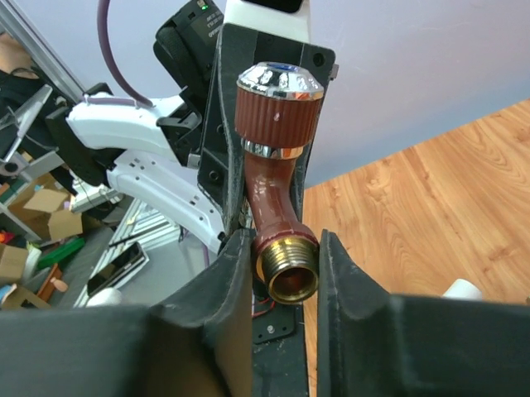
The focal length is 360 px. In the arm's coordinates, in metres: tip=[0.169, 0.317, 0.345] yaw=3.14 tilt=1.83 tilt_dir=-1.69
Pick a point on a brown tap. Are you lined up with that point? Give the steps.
Brown tap: pixel (281, 93)
Spot straight below the gripper: (272, 239)
Gap right in the image ≈ 0.025 m
Gap up in the image ≈ 0.024 m
Image right, in the arm's axes = (cos(yaw), sin(yaw)) = (cos(3.14), sin(3.14)) = (-1.000, 0.002)
Image up, in the arm's axes = (-sin(yaw), cos(yaw)) = (-0.002, -1.000)
Move = gap right * image right + gap up * image up = 0.025 * (-1.000, 0.002) + 0.024 * (-0.002, -1.000) = (-0.025, -0.024) m
New position = tip + move = (0.169, 0.317) + (-0.025, -0.024) = (0.144, 0.293) m
Length of the move = sqrt((-0.025)^2 + (-0.024)^2) = 0.035 m
Lined up (within 0.02 m)? 0.035 >= 0.02, so no
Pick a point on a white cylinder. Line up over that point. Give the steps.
White cylinder: pixel (464, 287)
Spot straight below the gripper: (272, 239)
Gap right in the image ≈ 0.102 m
Gap up in the image ≈ 0.156 m (measured in the arm's xy plane; from this camera angle, the point appears below the landing spot)
Image right, in the arm's axes = (cos(yaw), sin(yaw)) = (cos(3.14), sin(3.14)) = (-1.000, 0.002)
Image up, in the arm's axes = (-sin(yaw), cos(yaw)) = (-0.002, -1.000)
Move = gap right * image right + gap up * image up = 0.102 * (-1.000, 0.002) + 0.156 * (-0.002, -1.000) = (-0.102, -0.156) m
New position = tip + move = (0.169, 0.317) + (-0.102, -0.156) = (0.067, 0.161) m
Length of the move = sqrt((-0.102)^2 + (-0.156)^2) = 0.186 m
Already lined up (within 0.02 m)? 0.186 >= 0.02, so no
